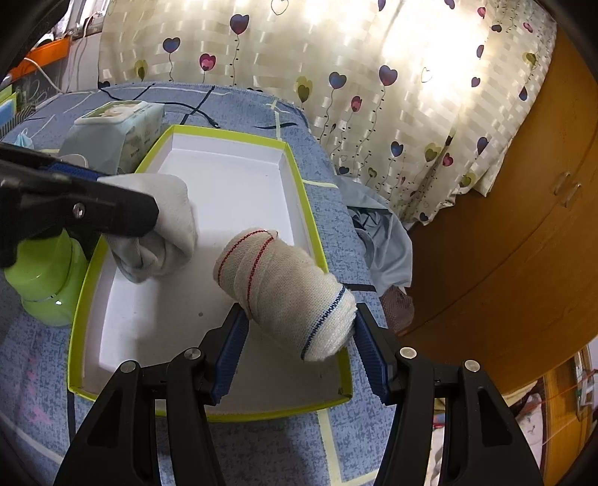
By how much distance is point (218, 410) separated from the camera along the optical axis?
0.101 meters

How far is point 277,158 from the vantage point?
28.0 centimetres

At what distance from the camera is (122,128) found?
0.139 metres

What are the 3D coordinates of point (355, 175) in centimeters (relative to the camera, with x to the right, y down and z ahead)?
(20.0, -26.0, 74.5)

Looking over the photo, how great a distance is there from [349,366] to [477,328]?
0.734 metres

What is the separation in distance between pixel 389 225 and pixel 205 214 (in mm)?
543

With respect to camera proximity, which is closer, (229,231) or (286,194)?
(229,231)

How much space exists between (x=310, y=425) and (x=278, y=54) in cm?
66.3

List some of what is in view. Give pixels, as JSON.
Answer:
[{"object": "lime-green lamp", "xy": [45, 284]}]

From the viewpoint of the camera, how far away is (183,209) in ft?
0.387

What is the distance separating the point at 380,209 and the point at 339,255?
18.10 inches

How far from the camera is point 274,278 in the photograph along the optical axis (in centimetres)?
10.6

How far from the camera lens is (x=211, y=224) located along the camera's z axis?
186 mm

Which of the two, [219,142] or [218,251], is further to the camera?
[219,142]

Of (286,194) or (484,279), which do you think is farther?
(484,279)

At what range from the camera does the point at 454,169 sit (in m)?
0.592

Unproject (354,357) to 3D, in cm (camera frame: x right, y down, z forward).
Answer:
(4.1, 7.8, 15.2)

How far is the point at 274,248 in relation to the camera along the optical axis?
0.114m
